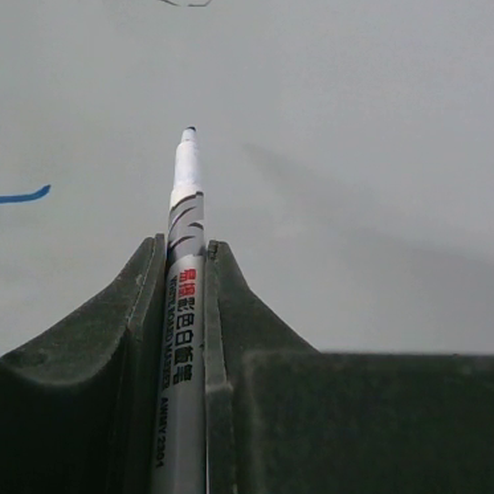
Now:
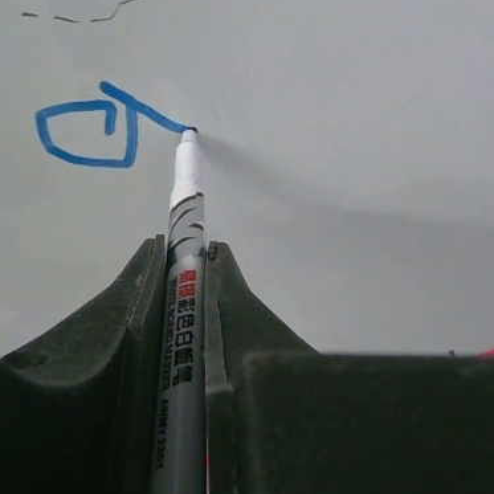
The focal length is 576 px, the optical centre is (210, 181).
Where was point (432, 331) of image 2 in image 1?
[442, 329]
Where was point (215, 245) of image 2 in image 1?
on the gripper
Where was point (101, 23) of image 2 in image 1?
[194, 4]
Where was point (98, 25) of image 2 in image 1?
[191, 6]
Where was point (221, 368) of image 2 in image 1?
on the gripper
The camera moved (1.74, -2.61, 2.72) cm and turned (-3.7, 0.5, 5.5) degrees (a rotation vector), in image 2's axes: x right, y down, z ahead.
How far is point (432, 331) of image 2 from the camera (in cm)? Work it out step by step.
In image 1: (442, 329)
Lens distortion: small
Without the rotation = (442, 329) rotated by (3.7, -0.5, -5.5) degrees = (444, 267)
Shift in y = 267 − 331 = -64 px
Pixels from centre = 267 − 181 = 86 px
Depth = (focal length × move down − pixels from centre × move ahead) / shift = (576 × (-2.61) − 86 × 2.72) / (-64) = (-1503.36 − 233.92) / (-64) = -1737.28 / (-64) = 27.1 cm
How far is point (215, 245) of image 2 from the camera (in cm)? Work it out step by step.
In image 1: it moves with the camera, so can't triangulate
Depth ≈ 13.9 cm
